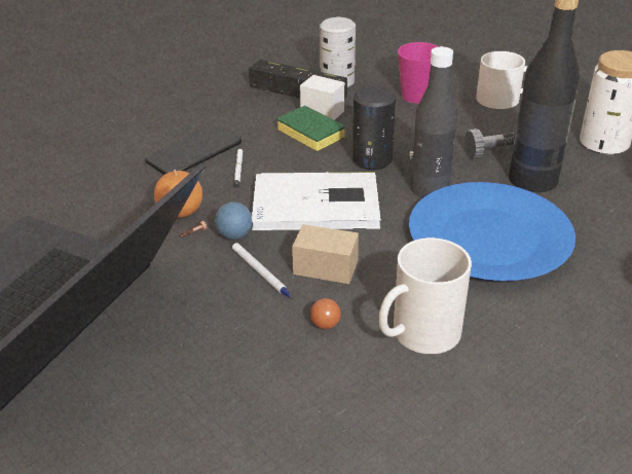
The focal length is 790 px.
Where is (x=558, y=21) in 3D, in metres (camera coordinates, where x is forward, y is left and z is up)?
(1.093, -0.332, 0.296)

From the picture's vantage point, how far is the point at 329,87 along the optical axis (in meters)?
1.396

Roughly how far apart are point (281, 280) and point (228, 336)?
0.411 ft

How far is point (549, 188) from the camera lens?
4.054 ft

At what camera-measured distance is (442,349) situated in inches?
38.01

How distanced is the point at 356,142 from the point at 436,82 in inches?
7.78

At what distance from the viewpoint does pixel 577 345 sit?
977 millimetres

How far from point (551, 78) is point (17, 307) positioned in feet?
2.610

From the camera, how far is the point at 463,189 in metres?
1.216

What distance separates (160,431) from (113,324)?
19.3 centimetres

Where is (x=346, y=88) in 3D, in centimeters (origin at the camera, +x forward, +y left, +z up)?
(148.1, -5.8, 27.8)

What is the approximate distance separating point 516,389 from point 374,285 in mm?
238

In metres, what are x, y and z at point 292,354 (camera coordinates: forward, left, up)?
(0.969, 0.029, -0.144)

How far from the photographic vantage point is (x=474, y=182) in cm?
122.6

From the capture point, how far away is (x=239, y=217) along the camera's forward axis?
1.118 metres

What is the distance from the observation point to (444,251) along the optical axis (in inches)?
38.14

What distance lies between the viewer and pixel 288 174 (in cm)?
125.7

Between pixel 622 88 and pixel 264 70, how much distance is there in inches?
24.94
